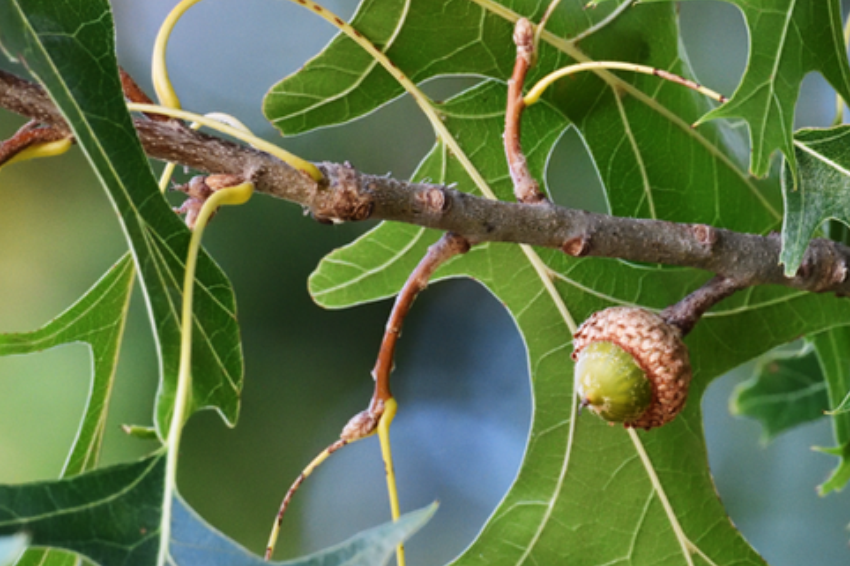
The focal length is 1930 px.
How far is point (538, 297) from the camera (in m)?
0.233
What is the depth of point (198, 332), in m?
0.183
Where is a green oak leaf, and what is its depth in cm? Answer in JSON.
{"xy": [614, 469], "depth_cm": 23.1}
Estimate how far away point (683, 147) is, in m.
0.232
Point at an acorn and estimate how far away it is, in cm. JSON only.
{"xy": [632, 365], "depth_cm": 20.6}
